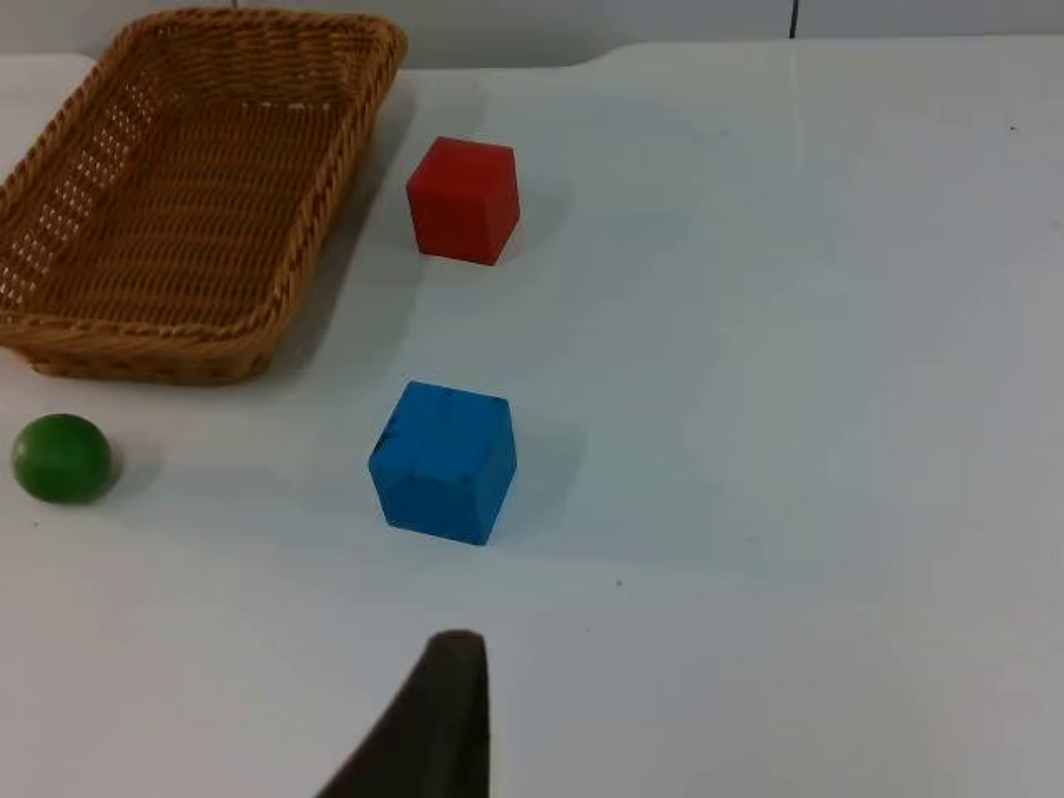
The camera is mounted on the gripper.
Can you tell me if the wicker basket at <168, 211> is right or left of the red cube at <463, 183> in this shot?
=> left
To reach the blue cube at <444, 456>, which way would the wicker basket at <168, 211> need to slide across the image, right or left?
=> right
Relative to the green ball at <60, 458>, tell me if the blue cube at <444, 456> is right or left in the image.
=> right
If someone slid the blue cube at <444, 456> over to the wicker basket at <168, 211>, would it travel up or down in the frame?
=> up
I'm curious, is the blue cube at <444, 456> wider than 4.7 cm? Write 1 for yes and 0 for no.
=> 1
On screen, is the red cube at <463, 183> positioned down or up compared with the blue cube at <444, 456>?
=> up
